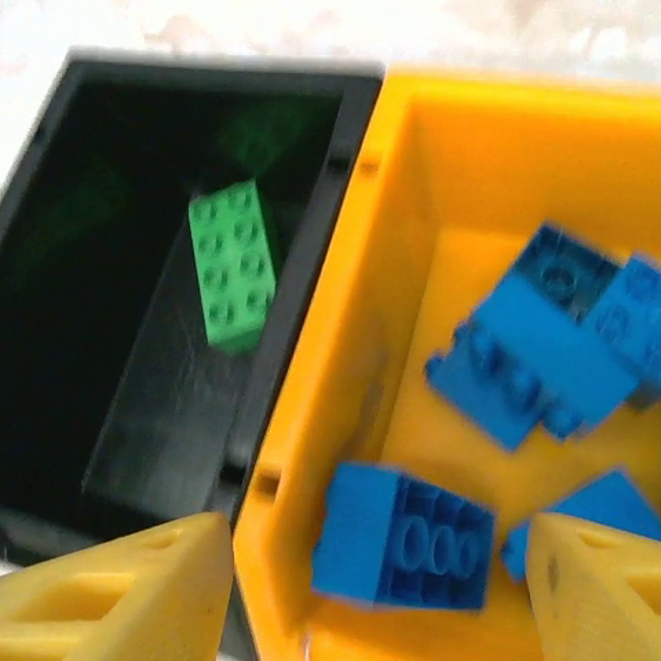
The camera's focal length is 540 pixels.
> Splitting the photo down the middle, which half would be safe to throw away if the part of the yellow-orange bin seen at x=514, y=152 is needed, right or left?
left
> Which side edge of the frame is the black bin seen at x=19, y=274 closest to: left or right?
left
